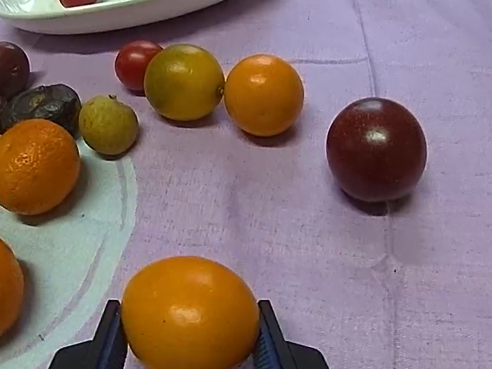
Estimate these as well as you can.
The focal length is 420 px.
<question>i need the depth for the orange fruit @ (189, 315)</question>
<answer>The picture puts the orange fruit @ (189, 315) at a depth of 98mm.</answer>
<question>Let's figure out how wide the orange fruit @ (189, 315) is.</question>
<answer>The orange fruit @ (189, 315) has a width of 35mm.</answer>
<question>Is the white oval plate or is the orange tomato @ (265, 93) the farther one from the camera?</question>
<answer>Out of the white oval plate and the orange tomato @ (265, 93), the one further from the camera is the white oval plate.</answer>
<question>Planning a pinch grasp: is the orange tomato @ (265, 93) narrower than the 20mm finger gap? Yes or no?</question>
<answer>No.</answer>
